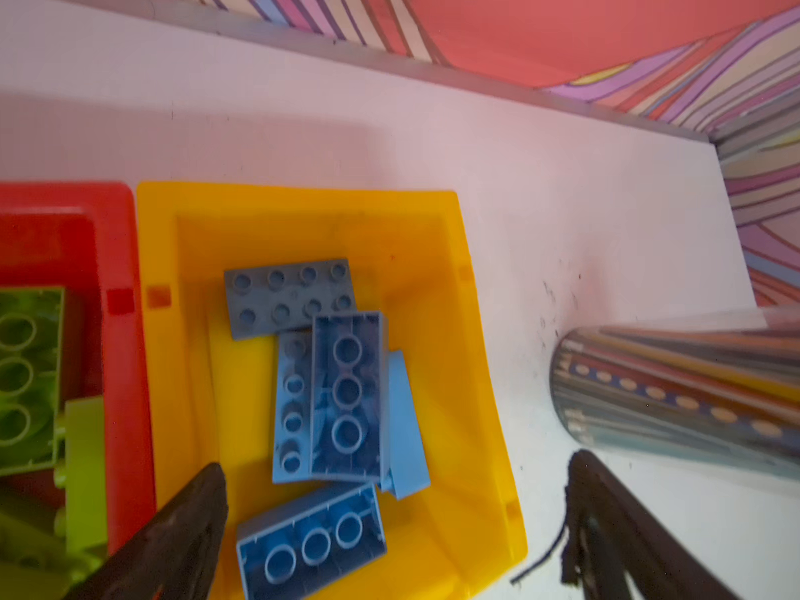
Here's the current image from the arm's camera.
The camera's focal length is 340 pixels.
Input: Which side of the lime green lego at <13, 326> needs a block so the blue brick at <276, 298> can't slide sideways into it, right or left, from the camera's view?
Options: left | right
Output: right
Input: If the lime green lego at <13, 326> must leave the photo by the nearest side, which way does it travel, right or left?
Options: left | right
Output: left
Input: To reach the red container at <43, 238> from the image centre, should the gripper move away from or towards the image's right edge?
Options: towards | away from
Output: away from
